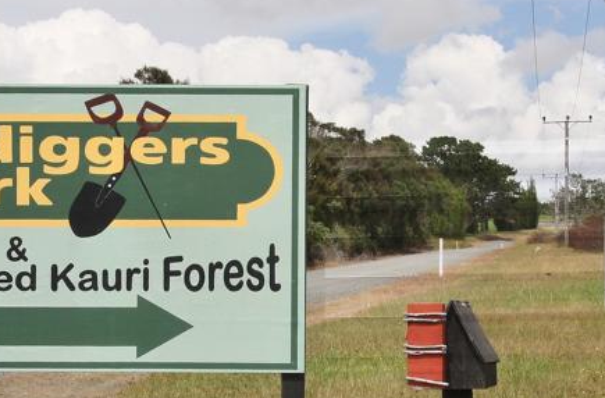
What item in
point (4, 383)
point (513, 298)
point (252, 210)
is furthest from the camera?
point (513, 298)

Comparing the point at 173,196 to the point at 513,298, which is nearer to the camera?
the point at 173,196

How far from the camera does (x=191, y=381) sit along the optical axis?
13693mm

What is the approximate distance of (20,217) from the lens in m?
5.86

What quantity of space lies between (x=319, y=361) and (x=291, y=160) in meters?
9.65

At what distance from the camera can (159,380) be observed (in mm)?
14076

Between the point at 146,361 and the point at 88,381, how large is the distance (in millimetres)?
9276

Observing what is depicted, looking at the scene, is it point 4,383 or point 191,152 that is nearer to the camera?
point 191,152

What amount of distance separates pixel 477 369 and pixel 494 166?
17.4m

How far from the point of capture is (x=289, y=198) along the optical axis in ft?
18.9

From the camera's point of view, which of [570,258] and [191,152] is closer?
[191,152]

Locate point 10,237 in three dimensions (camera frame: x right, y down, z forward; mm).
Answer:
(-1395, 183, 5856)

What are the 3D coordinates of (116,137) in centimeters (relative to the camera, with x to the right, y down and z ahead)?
(-89, -29, 582)

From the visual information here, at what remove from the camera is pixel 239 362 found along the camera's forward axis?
5719 millimetres

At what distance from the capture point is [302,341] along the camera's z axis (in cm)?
564

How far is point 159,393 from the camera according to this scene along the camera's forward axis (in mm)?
12869

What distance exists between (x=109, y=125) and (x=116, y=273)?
2.30 feet

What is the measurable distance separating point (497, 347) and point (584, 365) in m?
2.36

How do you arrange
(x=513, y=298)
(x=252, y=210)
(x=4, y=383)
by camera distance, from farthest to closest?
(x=513, y=298)
(x=4, y=383)
(x=252, y=210)

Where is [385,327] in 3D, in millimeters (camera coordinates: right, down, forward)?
(1348, 2076, 19674)

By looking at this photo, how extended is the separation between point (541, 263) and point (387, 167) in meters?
4.01

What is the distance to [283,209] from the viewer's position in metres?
5.76

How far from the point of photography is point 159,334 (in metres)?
5.76
